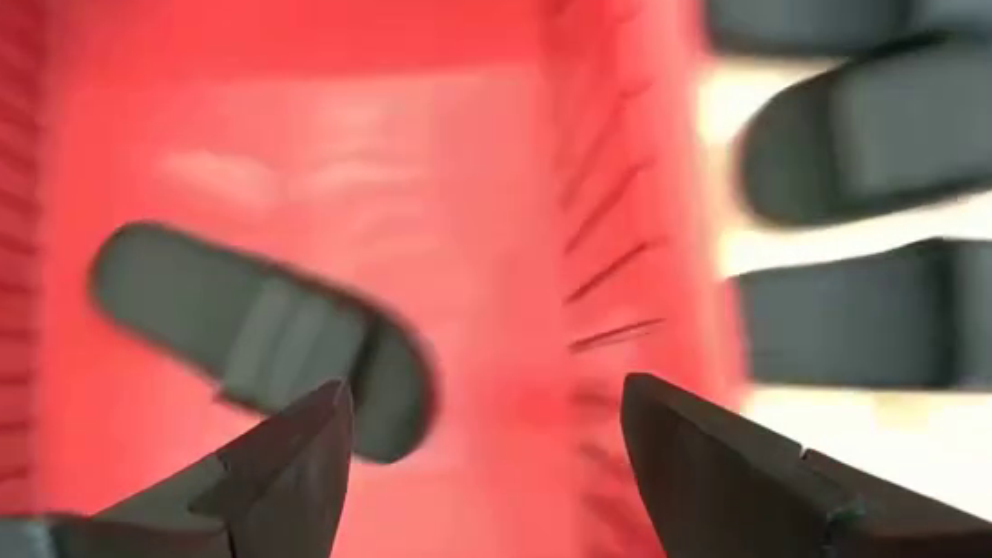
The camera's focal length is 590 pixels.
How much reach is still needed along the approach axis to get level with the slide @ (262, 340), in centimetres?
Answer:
23.7 cm
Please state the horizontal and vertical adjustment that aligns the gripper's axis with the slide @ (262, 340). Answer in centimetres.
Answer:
12.0 cm to the left, 9.1 cm down
